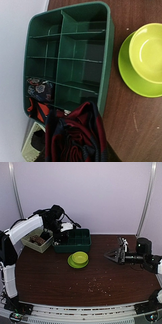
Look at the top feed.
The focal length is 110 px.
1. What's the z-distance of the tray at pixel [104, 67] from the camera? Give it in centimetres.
19.4 cm
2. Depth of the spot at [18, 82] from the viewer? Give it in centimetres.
35.6 cm
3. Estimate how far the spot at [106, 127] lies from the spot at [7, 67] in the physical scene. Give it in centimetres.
35.0 cm
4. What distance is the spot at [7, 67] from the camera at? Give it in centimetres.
30.8 cm
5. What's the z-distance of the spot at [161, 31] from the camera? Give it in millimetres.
172 mm
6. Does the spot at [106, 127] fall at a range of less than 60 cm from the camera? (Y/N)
Y
